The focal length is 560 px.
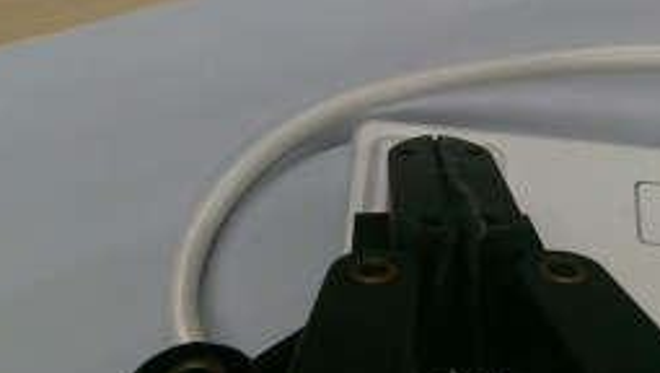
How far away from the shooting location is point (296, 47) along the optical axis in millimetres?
165

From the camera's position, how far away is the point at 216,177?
5.99 inches

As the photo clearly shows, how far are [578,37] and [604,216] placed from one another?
6.9 cm

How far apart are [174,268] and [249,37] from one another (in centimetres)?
7.1

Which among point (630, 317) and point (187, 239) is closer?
point (630, 317)

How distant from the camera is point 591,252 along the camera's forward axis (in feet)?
0.367

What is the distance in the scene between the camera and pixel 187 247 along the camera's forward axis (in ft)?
0.454

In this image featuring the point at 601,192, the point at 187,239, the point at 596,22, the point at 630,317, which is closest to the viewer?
the point at 630,317

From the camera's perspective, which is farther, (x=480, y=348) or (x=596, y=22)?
(x=596, y=22)

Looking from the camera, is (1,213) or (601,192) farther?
(1,213)

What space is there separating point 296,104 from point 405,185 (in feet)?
0.240

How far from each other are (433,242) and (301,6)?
0.364ft

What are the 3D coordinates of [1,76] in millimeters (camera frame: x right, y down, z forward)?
(-92, -31, 169)

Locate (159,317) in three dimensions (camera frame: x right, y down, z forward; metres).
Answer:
(-0.040, 0.031, 0.141)

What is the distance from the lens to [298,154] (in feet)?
0.499

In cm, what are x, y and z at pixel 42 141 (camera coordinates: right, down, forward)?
(-7.6, -1.2, 16.0)

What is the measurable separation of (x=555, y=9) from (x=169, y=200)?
124mm

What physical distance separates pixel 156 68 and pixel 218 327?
76 millimetres

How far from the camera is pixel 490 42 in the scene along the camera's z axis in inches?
6.31

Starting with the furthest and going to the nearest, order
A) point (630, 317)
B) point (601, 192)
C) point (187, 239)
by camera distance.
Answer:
point (187, 239), point (601, 192), point (630, 317)

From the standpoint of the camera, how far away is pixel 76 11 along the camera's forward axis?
20.3cm

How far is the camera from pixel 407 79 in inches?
5.52

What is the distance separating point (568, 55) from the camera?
12.8 cm
